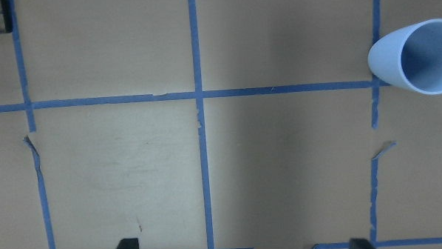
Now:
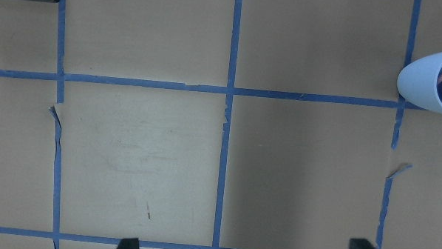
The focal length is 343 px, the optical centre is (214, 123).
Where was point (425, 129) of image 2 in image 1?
[404, 103]
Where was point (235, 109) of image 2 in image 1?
[207, 112]
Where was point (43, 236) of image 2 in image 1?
out of view
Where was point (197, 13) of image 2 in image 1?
[153, 21]
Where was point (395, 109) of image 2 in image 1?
[370, 88]
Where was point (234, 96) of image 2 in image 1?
[204, 99]
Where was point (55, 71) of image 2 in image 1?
[21, 101]
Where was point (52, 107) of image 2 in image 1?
[25, 137]
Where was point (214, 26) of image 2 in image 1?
[172, 31]
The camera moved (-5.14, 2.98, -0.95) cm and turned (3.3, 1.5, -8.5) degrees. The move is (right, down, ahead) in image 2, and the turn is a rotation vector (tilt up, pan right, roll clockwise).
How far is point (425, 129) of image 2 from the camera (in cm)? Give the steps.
Same point in image 1: (404, 103)
Lens distortion: small
Corrected for the turn = (404, 103) rotated by (-3.3, -1.5, 8.5) degrees = (392, 150)
Shift in x = 392 - 425 = -33 px
Pixels from centre = 392 - 214 = 178 px
Depth = (focal length × move right - pixels from centre × move ahead) / shift = (343 × (-5.14) - 178 × (-0.95)) / (-33) = (-1763.02 - (-169.1)) / (-33) = -1593.92 / (-33) = 48.3 cm
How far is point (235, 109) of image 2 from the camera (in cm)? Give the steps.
Same point in image 1: (207, 112)
Lens distortion: small
Corrected for the turn = (207, 112) rotated by (-3.3, -1.5, 8.5) degrees = (198, 130)
Shift in x = 198 - 235 = -37 px
Pixels from centre = 198 - 214 = -16 px
Depth = (focal length × move right - pixels from centre × move ahead) / shift = (343 × (-5.14) - (-16) × (-0.95)) / (-37) = (-1763.02 - 15.2) / (-37) = -1778.22 / (-37) = 48.1 cm
